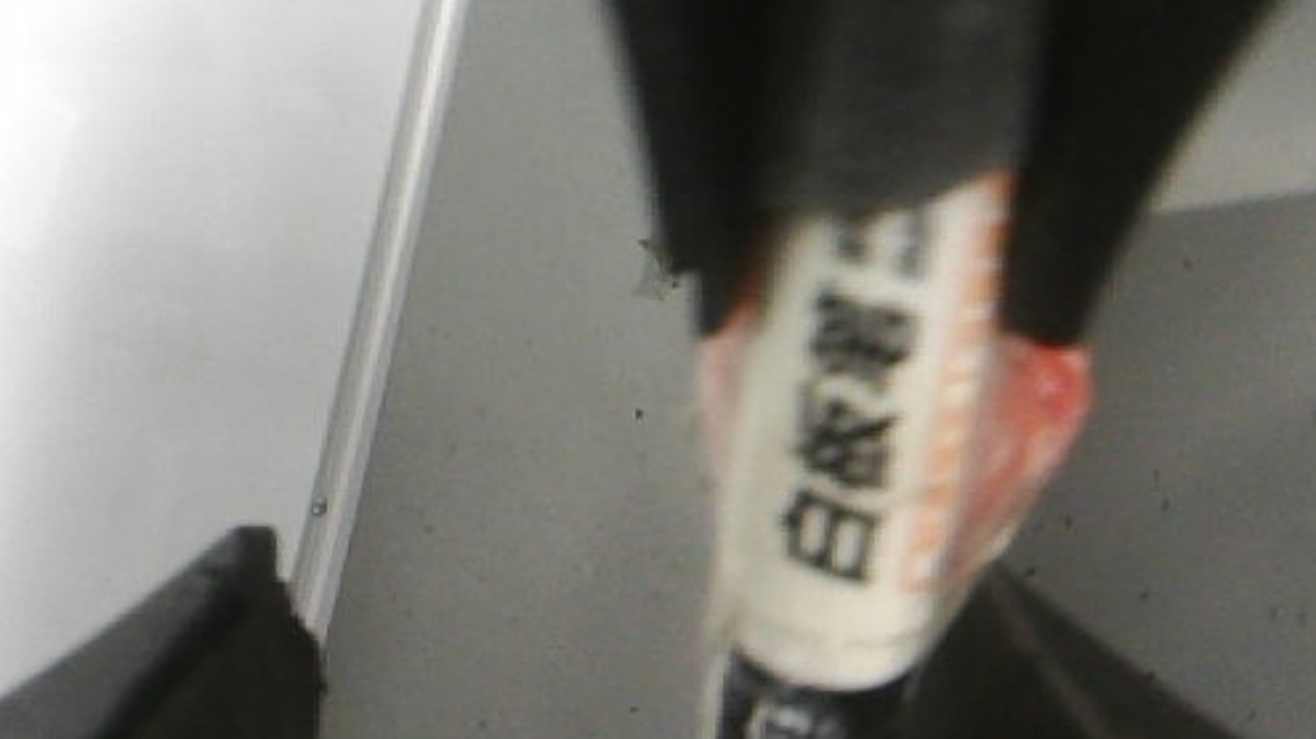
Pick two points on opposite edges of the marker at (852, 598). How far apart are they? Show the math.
Real span: about 1.7 cm
Edge pixels: (714, 580), (954, 612)
Span in the image = sqrt((954 - 714)^2 + (612 - 580)^2) = 242 px
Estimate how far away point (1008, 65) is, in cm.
6.8
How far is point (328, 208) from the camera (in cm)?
37.6
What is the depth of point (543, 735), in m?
1.055
